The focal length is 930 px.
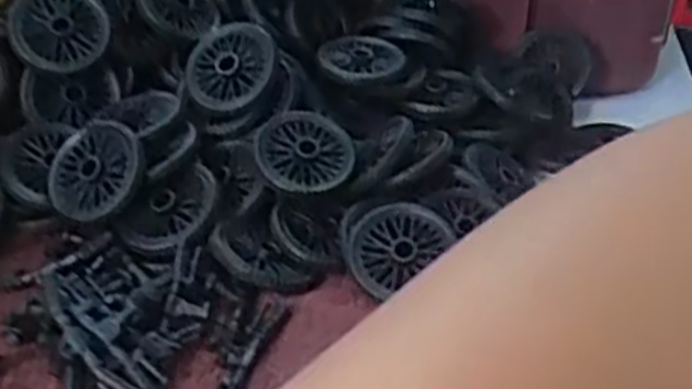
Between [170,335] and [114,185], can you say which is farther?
[114,185]

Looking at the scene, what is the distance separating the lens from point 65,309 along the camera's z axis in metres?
0.28

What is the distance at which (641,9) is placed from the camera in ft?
1.54

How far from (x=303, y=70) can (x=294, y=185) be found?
0.215 ft

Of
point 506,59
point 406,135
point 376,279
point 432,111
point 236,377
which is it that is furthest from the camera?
point 506,59

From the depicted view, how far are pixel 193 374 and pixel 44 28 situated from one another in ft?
0.52

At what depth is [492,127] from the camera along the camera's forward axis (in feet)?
1.25

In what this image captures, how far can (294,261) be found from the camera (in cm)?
32.1

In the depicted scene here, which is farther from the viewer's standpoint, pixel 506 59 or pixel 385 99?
pixel 506 59

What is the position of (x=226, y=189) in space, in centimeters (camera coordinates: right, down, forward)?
(-4.4, -0.2, 34.1)

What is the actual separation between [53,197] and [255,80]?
8.5 cm

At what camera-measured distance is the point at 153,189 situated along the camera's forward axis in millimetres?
328

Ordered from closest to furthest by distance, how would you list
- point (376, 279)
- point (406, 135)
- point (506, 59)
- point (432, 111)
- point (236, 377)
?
point (236, 377) → point (376, 279) → point (406, 135) → point (432, 111) → point (506, 59)

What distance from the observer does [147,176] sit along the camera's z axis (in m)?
0.33

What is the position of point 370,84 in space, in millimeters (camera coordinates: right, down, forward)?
(10, -45, 381)

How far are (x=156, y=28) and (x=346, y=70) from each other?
0.08 metres

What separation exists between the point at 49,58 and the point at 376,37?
136 millimetres

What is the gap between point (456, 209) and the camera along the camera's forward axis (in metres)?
0.33

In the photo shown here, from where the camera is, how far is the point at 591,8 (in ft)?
1.50

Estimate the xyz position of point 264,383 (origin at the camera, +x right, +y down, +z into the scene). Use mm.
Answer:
(-25, 58, 285)

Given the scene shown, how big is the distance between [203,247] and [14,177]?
80mm

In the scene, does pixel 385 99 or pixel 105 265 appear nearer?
pixel 105 265

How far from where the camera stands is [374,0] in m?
0.43
